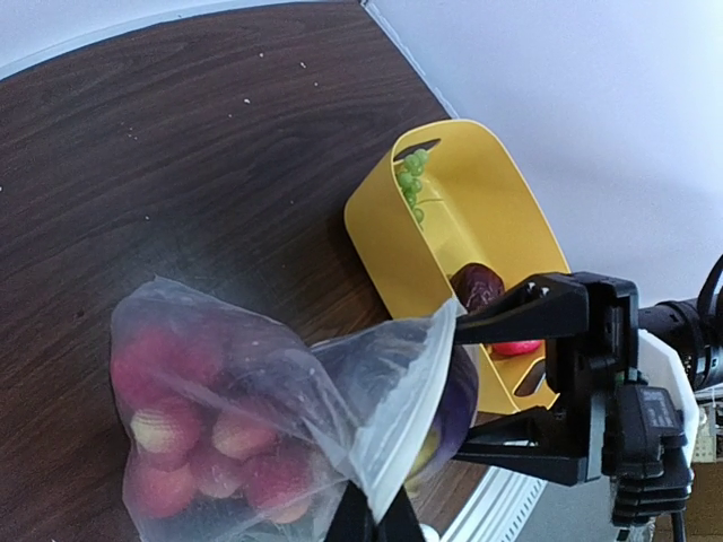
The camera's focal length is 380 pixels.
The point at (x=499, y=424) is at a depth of 8.1 in.
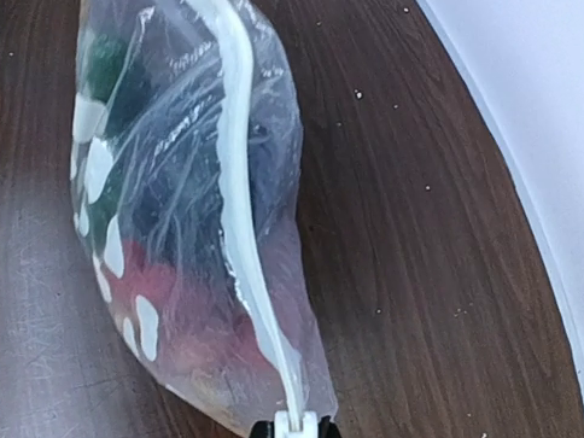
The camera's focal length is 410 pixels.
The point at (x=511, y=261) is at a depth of 17.0 in.
